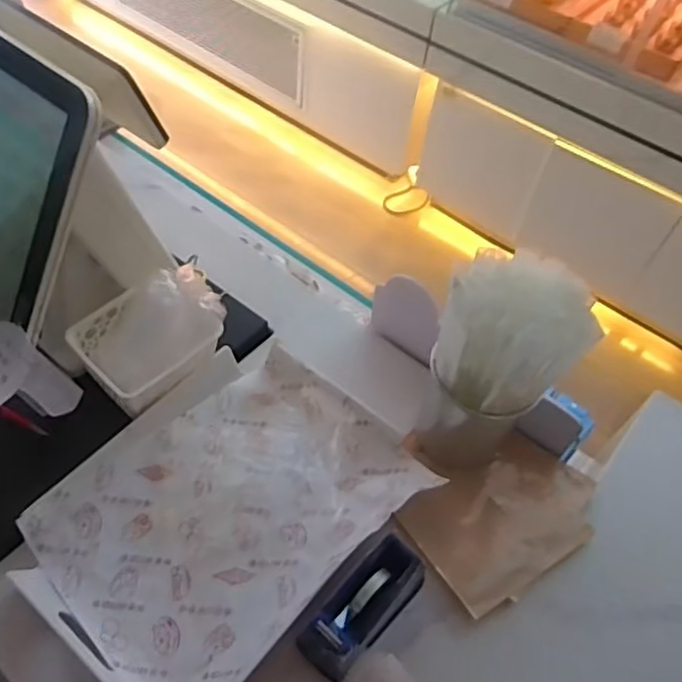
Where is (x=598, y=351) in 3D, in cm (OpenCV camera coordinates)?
(90.7, 4.2, 229.6)

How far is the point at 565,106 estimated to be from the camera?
1.830m

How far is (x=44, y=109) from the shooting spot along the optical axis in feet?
1.530

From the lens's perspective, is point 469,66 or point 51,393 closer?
point 51,393

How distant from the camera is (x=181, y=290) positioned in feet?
2.226

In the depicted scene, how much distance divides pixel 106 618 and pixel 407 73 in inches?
77.41

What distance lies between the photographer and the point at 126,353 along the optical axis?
0.691 m

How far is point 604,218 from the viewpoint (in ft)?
6.566

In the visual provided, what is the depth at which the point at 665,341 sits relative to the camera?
84.37 inches

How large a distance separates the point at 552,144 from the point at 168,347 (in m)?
1.640

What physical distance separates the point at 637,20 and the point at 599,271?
72.0cm

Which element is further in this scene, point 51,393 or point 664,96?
point 664,96

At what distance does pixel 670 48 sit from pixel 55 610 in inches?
73.16

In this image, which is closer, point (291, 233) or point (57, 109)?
point (57, 109)

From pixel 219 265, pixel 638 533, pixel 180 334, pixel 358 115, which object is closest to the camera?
pixel 180 334

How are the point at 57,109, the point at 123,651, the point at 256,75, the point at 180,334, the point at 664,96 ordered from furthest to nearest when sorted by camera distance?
1. the point at 256,75
2. the point at 664,96
3. the point at 180,334
4. the point at 123,651
5. the point at 57,109

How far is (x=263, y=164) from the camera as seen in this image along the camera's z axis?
2.539 m

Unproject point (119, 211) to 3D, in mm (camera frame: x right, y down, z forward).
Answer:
(-233, -136, 660)

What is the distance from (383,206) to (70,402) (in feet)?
6.084

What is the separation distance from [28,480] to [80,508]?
0.253ft

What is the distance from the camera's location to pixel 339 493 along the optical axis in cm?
68.9

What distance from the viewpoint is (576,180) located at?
199.0 centimetres

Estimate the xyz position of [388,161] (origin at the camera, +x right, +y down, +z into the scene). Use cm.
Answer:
(17.2, -66.9, 242.7)
